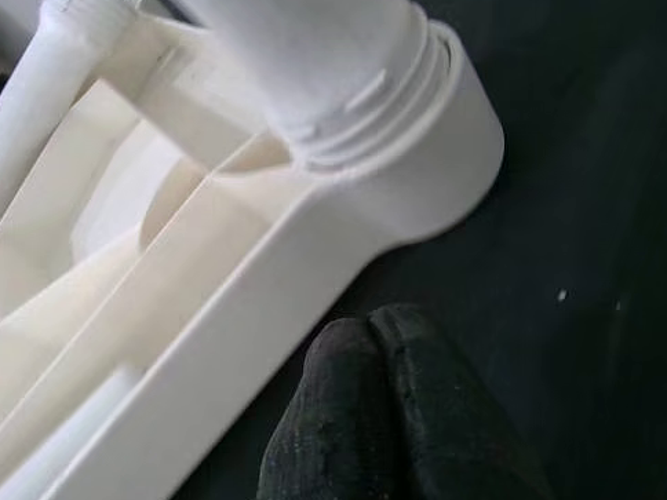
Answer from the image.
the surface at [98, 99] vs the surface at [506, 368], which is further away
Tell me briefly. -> The surface at [98, 99] is the more distant one.
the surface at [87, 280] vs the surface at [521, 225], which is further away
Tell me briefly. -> The surface at [87, 280] is the more distant one.
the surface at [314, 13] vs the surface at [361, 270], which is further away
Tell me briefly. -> The surface at [361, 270] is the more distant one.
